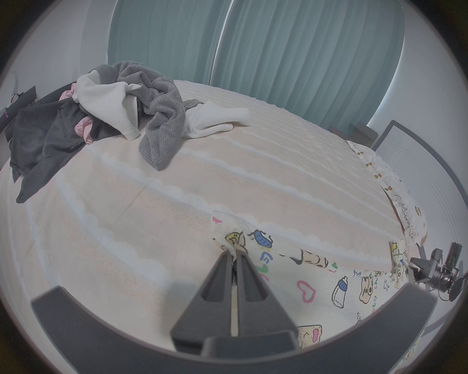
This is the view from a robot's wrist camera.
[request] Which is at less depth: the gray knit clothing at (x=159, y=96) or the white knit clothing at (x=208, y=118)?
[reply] the gray knit clothing
